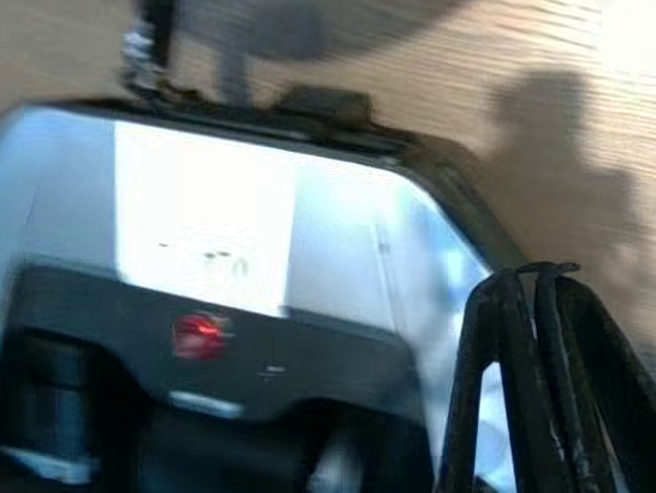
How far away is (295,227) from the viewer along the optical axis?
52.6 centimetres

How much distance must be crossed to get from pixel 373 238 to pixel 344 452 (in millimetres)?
219

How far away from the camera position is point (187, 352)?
0.582m

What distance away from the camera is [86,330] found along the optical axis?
0.612 metres

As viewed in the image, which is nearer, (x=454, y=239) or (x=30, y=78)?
(x=454, y=239)

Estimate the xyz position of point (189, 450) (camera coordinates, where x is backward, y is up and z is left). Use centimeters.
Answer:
(-66.4, -17.2, 11.5)

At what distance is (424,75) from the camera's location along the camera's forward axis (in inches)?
30.18

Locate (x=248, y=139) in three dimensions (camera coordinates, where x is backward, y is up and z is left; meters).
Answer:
(-0.529, 0.071, 0.051)

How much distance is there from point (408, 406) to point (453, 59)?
0.375m

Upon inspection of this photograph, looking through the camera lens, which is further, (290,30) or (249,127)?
(290,30)

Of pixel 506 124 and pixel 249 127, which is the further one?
pixel 506 124

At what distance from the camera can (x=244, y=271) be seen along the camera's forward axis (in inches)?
21.55

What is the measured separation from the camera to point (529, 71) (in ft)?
2.402

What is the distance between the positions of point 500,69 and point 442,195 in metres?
0.301

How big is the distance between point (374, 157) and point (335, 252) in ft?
0.226

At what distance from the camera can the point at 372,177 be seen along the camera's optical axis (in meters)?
0.497

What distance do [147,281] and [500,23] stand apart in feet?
1.333

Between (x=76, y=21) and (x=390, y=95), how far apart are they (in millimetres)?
330

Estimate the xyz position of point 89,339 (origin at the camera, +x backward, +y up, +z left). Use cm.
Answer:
(-61.4, -7.2, 18.0)

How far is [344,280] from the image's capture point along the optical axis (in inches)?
20.55

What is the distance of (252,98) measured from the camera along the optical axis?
2.728 feet
